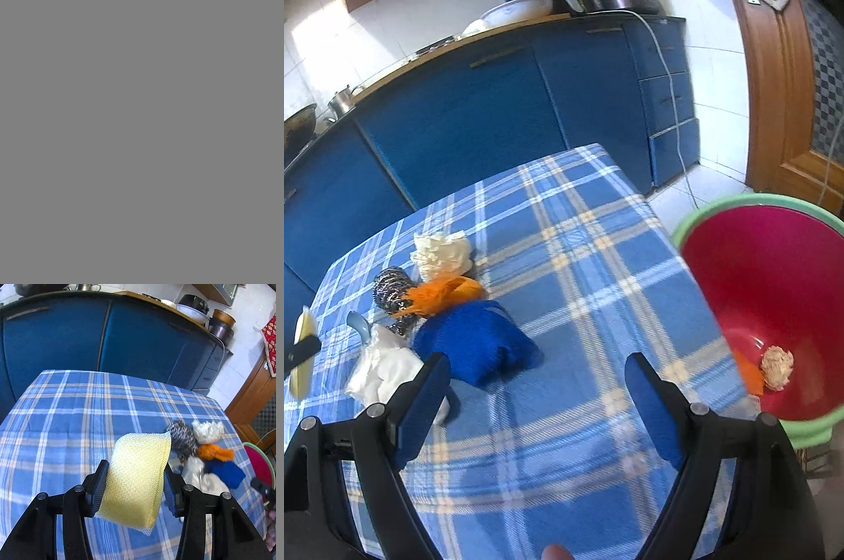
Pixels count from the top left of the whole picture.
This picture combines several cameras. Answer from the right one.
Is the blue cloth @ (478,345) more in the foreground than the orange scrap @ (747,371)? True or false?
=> True.
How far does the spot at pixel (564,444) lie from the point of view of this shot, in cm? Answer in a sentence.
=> Along the camera's viewing axis, the spot at pixel (564,444) is 12.2 centimeters out.
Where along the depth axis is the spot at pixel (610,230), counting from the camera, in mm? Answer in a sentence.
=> The z-distance from the camera to the spot at pixel (610,230) is 216 millimeters.
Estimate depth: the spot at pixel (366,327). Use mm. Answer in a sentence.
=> The depth of the spot at pixel (366,327) is 212 millimeters.
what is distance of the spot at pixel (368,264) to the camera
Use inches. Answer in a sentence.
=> In this image, the depth of the spot at pixel (368,264) is roughly 12.6 inches.
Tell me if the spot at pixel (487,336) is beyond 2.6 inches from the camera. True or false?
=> True.
